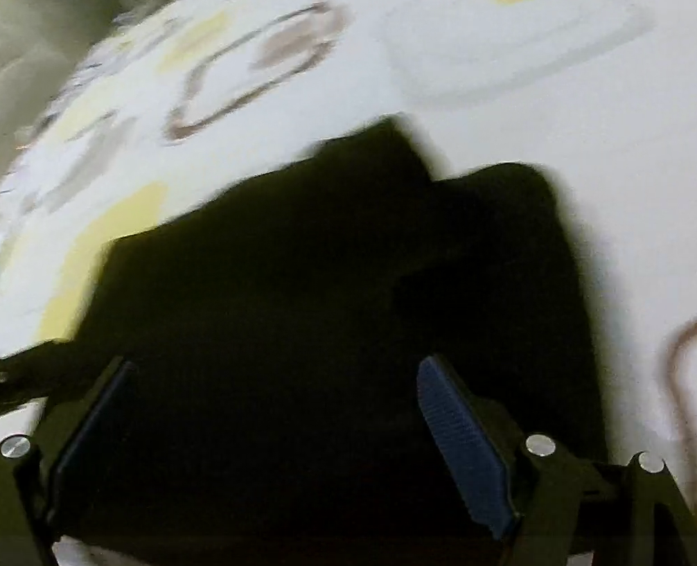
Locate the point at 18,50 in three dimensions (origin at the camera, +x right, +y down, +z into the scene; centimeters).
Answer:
(-121.2, -87.6, 102.1)

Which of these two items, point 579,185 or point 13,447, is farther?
point 579,185

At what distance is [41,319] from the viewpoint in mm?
388

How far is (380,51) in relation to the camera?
369 millimetres

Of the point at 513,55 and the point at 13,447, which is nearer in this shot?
the point at 13,447

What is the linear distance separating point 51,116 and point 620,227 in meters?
1.354

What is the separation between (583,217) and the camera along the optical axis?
0.200 m

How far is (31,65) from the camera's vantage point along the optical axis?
1066mm

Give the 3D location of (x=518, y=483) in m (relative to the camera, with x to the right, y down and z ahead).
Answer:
(0.034, 0.039, 0.070)

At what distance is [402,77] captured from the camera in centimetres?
33.0

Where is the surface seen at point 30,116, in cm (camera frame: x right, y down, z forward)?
(-106.2, -56.4, 102.9)

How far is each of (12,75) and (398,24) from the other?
4.746ft

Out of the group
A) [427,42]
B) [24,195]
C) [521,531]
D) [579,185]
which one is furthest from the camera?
[24,195]

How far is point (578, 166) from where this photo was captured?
0.711ft

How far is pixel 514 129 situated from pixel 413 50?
6.16 inches

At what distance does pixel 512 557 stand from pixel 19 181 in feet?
3.579

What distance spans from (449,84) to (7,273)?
2.223ft

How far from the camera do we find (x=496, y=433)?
0.081 metres

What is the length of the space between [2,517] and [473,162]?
27.2cm

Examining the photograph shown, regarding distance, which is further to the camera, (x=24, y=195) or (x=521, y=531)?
(x=24, y=195)

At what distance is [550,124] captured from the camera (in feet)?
0.789

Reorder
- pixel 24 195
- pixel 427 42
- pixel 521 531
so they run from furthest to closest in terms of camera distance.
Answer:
1. pixel 24 195
2. pixel 427 42
3. pixel 521 531

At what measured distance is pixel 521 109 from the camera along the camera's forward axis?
0.257m
